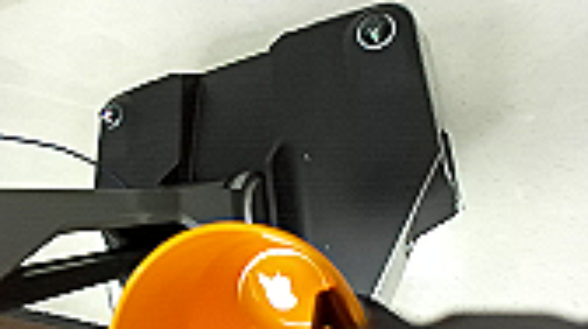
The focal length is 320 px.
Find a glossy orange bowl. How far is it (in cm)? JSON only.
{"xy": [236, 281], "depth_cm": 16.8}
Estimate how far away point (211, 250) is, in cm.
14.8
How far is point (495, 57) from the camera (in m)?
0.545
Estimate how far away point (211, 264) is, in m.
0.155
